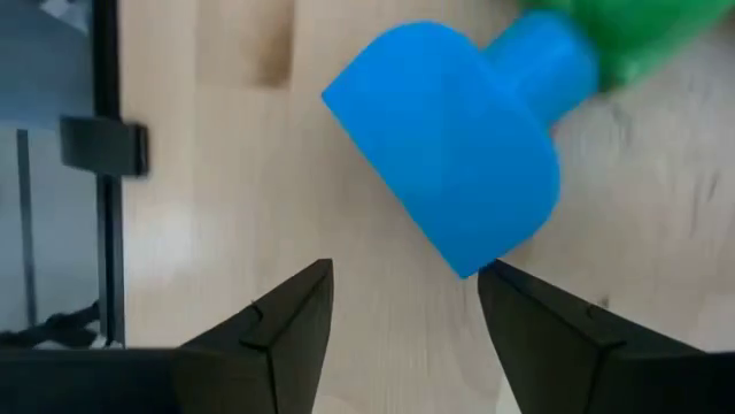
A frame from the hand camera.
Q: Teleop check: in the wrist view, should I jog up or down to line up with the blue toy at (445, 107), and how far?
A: up 4.7 centimeters
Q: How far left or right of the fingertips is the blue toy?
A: right 0.8 centimeters
